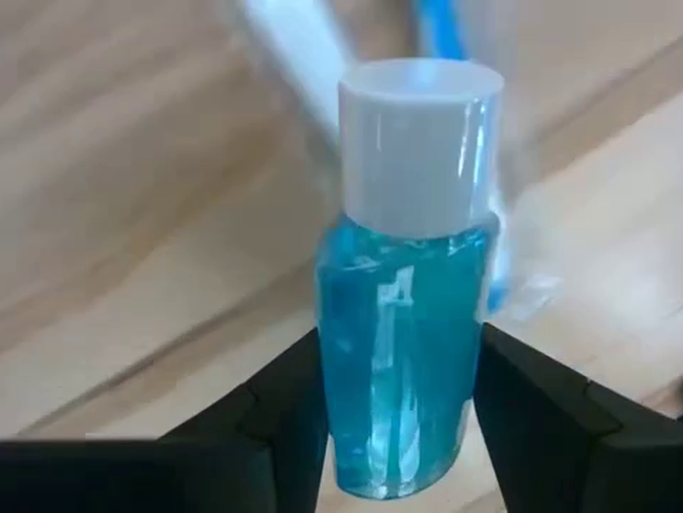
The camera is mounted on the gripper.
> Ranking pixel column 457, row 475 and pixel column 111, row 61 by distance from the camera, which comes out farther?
Pixel column 457, row 475.
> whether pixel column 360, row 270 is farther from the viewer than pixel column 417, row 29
No.
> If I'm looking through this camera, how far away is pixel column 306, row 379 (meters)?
0.076 m.
